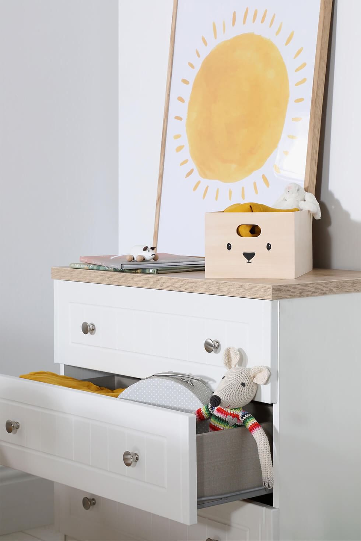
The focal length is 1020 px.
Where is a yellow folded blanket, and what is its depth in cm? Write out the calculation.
Position in the image: (71, 382)
Edge pixels: (19, 376), (119, 393)
Span in the image = sqrt((119 - 19)**2 + (393 - 376)**2) = 101 px
Actual span ~ 26.7 cm
Depth = focal length * actual span / span in the image = 1020 * 26.7 / 101 = 269.6 cm
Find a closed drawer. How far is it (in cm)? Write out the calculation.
Position in the image: (163, 332)
Edge pixels: (56, 321), (276, 342)
Span in the image = sqrt((276 - 56)**2 + (342 - 321)**2) = 221 px
Actual span ~ 55.8 cm
Depth = focal length * actual span / span in the image = 1020 * 55.8 / 221 = 257.5 cm
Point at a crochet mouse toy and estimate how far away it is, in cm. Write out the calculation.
Position in the image: (233, 406)
Edge pixels: (225, 348), (266, 488)
Span in the image = sqrt((266 - 225)**2 + (488 - 348)**2) = 146 px
Actual span ~ 32.5 cm
Depth = focal length * actual span / span in the image = 1020 * 32.5 / 146 = 227.1 cm
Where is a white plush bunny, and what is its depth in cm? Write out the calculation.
Position in the image: (298, 200)
Edge pixels: (282, 194), (319, 208)
Span in the image = sqrt((319 - 282)**2 + (208 - 194)**2) = 40 px
Actual span ~ 10.2 cm
Depth = focal length * actual span / span in the image = 1020 * 10.2 / 40 = 260.1 cm
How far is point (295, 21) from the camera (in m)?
2.775
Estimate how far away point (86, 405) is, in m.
2.279
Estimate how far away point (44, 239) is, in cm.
344.6
